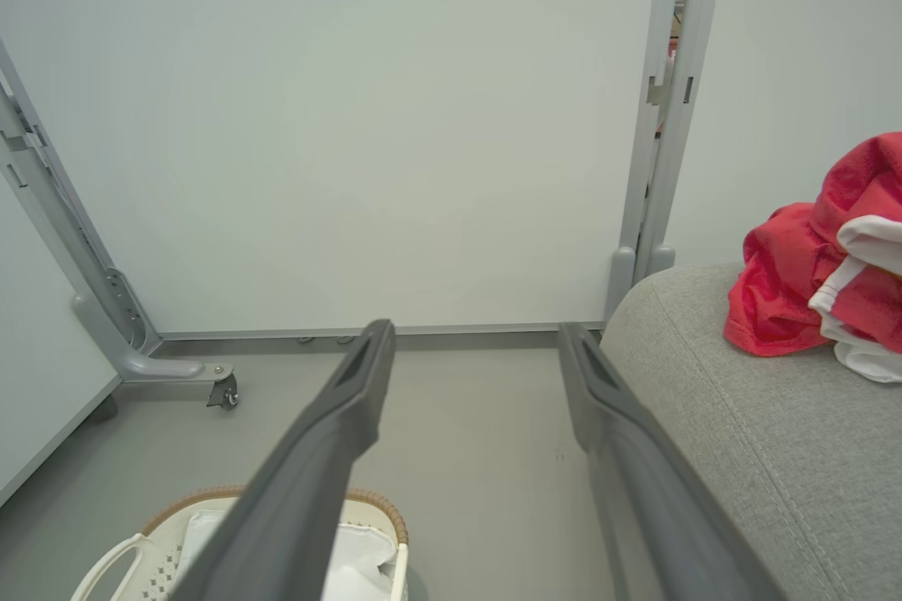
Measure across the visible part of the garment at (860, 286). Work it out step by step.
Physical size ≈ 15.3 cm
Edges: (860, 144), (860, 371)
Size in pixels = 371 - 144 = 227 px
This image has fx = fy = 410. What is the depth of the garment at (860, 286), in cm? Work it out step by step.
Depth = focal length · physical size / size in pixels = 410 · 15.3 / 227 = 27.6 cm
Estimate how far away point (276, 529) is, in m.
0.06
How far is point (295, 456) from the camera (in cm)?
7.0
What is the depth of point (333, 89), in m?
0.61
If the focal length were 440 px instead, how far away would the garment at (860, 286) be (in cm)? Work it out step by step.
Depth = focal length · physical size / size in pixels = 440 · 15.3 / 227 = 29.7 cm
